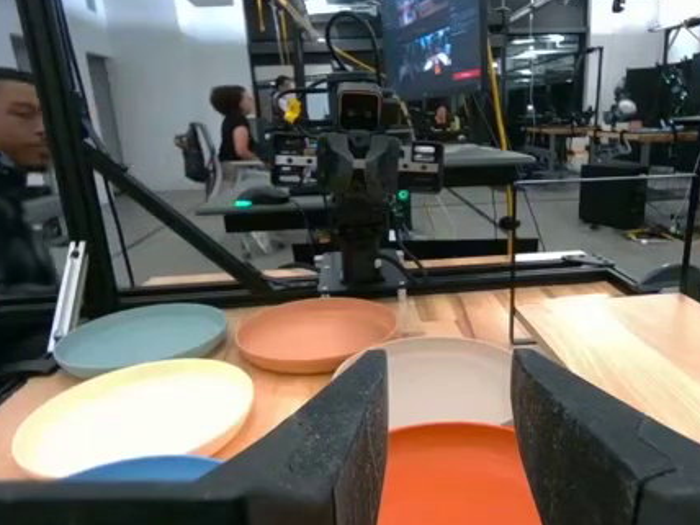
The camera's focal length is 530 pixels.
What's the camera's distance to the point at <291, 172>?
I'd say 0.57 m.

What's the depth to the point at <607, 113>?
Approximately 4.53 m.

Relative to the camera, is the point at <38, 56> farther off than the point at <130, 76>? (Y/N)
N.

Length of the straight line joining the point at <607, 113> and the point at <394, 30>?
That's roughly 3.83 m.

